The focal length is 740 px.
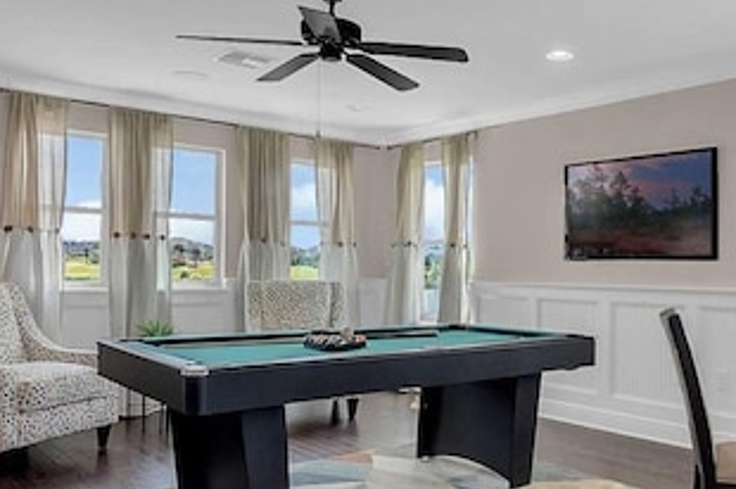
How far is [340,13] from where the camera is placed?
4.25 metres

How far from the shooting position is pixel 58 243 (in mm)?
6099

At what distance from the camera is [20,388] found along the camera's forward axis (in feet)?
15.0

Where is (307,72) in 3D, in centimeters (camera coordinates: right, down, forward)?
(-37, -118, 555)

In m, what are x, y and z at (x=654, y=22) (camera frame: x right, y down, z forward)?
(1.61, -1.24, 4.07)

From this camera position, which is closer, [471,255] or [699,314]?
[699,314]

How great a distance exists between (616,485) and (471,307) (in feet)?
9.92

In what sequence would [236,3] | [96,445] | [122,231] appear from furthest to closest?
[122,231] → [96,445] → [236,3]

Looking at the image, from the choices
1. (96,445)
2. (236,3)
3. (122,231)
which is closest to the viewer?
(236,3)

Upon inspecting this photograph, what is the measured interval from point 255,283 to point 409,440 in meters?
2.04

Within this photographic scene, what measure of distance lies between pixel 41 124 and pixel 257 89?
1.57 metres

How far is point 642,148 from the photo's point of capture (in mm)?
5270

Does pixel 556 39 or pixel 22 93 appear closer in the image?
pixel 556 39

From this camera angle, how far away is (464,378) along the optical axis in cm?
335

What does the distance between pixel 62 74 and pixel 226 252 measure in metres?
1.87

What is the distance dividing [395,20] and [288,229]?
125 inches

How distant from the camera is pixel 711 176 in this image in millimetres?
4770

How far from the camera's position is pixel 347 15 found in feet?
14.0

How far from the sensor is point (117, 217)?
6.33 meters

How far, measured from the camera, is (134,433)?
554 cm

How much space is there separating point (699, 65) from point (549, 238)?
1817 mm

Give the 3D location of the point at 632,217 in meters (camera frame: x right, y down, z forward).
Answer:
(1.97, -0.21, 5.27)
